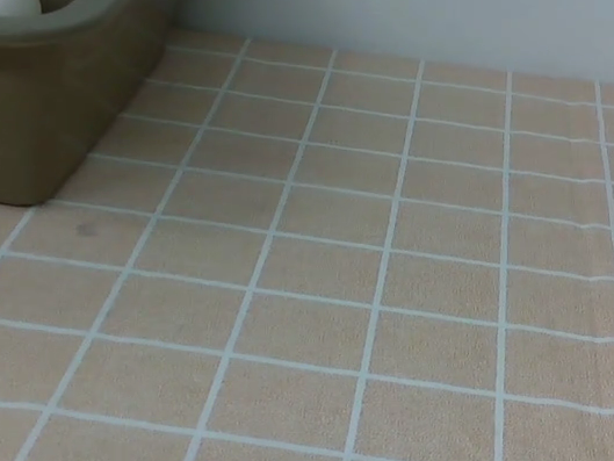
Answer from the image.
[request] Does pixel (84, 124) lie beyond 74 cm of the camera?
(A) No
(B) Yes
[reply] (A)
